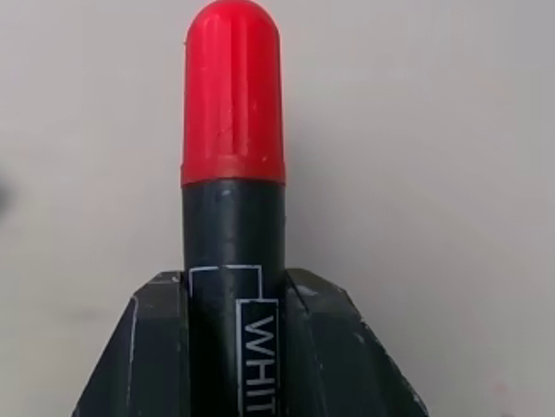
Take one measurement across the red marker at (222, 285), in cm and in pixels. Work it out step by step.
Physical size ≈ 1.6 cm
Edges: (188, 286), (283, 285)
Size in pixels = √((283 − 188)² + (286 − 285)²) = 95 px
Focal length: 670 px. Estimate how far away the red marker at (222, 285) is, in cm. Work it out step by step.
Depth = focal length × physical size ÷ size in pixels = 670 × 1.6 ÷ 95 = 11.3 cm
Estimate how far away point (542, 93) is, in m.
0.205
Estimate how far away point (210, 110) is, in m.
0.115
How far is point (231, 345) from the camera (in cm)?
10.9
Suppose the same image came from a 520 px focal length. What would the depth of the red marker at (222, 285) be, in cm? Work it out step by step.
Depth = focal length × physical size ÷ size in pixels = 520 × 1.6 ÷ 95 = 8.8 cm
